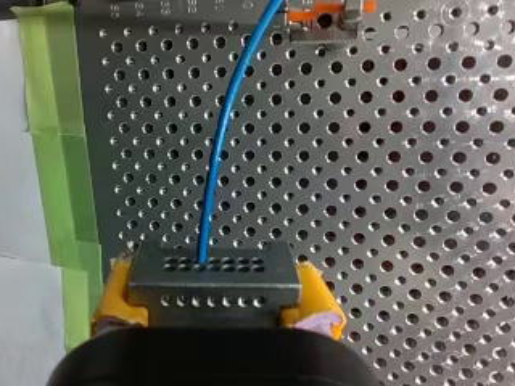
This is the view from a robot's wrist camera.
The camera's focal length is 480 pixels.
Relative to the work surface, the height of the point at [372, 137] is 0.0 cm.
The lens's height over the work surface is 35.0 cm.
